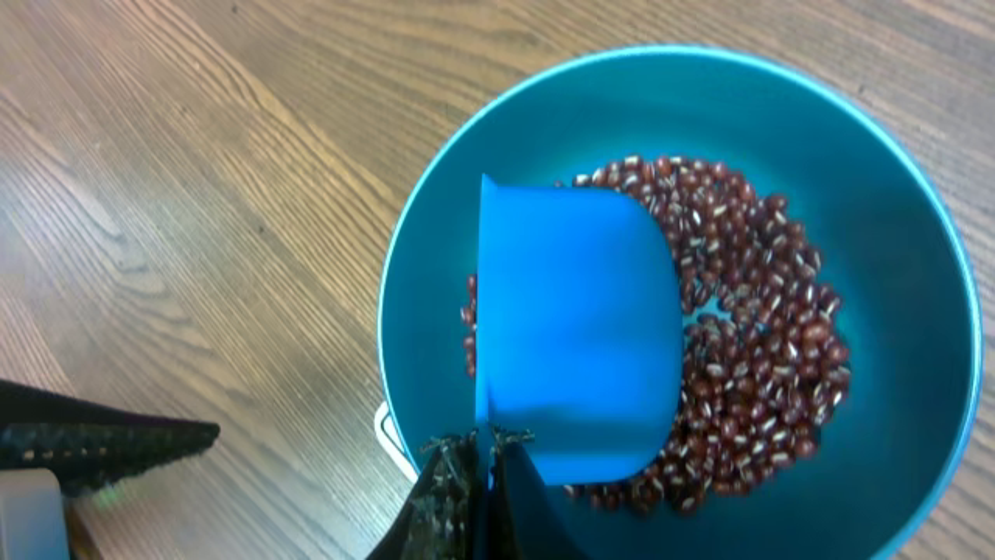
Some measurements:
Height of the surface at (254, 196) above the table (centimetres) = 0
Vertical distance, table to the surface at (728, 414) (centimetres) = 6
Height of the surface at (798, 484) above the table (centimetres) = 6
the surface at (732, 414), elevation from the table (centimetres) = 6
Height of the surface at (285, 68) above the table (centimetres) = 0
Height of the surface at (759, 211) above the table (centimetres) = 5
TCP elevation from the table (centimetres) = 16
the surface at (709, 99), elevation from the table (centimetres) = 9
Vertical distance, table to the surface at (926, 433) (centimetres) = 10
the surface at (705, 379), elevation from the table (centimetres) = 5
